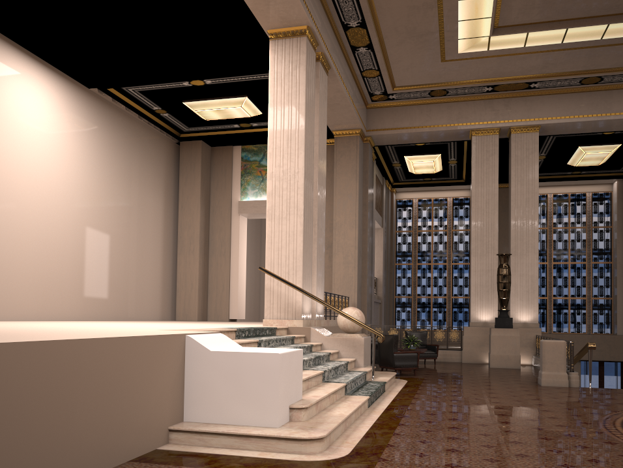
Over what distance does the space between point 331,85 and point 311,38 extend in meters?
2.32

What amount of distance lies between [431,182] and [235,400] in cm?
1881

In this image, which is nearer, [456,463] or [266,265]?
[456,463]

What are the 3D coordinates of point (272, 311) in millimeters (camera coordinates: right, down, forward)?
(-707, 1375, 10188)

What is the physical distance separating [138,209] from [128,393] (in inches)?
465

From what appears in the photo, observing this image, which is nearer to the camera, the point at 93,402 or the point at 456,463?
the point at 93,402

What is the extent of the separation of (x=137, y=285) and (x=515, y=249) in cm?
1019

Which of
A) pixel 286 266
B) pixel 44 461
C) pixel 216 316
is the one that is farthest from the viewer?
pixel 216 316

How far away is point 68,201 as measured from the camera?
12.7m

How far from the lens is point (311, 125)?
36.2 feet

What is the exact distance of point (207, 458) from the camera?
4.41 meters

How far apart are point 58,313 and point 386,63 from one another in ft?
31.1

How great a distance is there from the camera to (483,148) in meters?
16.1

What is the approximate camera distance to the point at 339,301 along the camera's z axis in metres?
14.2

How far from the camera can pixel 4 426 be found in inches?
123

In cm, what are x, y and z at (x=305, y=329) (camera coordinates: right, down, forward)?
(-10, 167, 996)

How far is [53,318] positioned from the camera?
39.4ft

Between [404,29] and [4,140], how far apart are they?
8404 mm

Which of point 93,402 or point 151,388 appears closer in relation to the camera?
point 93,402

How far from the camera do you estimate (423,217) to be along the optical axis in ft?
77.3

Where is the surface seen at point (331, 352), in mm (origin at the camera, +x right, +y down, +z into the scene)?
(322, 1918, 9163)

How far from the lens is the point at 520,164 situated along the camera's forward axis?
1579cm

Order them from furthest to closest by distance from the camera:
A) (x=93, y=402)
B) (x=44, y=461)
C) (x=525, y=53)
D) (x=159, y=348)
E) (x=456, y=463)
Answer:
(x=525, y=53) > (x=159, y=348) > (x=456, y=463) > (x=93, y=402) > (x=44, y=461)
